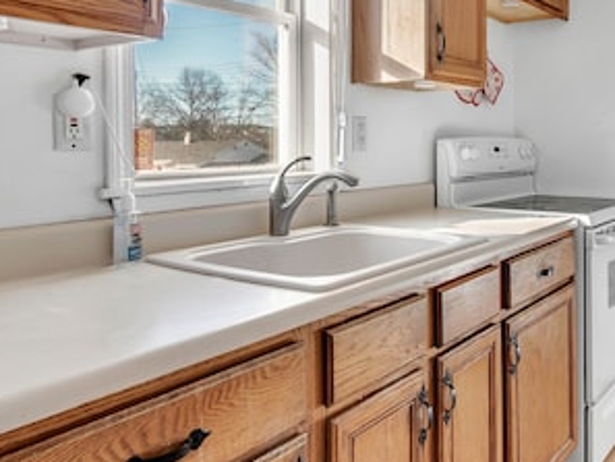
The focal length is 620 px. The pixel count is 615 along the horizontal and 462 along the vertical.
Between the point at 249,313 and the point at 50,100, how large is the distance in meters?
0.72

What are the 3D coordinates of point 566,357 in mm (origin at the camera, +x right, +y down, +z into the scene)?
(897, 436, 2104)

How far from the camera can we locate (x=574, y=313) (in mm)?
2146

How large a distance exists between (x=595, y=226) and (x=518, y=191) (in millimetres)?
763

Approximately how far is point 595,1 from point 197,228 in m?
2.19

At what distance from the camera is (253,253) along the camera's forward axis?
1.72m

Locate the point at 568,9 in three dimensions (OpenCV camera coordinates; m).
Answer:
(1.27, -1.08, 2.78)

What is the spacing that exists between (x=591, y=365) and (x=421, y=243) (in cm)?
90

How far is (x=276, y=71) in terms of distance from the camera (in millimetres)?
2038

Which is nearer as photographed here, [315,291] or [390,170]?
[315,291]

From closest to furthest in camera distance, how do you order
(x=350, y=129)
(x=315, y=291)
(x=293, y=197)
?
1. (x=315, y=291)
2. (x=293, y=197)
3. (x=350, y=129)

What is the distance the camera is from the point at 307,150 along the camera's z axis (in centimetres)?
209

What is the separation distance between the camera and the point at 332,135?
6.81 feet

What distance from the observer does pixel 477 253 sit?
1564mm

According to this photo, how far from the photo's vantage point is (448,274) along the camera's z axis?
1472mm

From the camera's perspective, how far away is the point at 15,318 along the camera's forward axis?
1089mm

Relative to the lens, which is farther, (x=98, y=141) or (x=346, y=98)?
(x=346, y=98)

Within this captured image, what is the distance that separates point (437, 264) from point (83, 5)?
0.88 m

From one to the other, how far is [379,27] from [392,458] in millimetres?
1328

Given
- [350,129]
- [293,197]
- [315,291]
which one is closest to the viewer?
[315,291]

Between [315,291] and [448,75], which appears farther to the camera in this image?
[448,75]

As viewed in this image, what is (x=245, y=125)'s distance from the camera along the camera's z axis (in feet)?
6.44

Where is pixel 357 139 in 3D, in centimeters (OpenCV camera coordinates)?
(18, -32, 217)
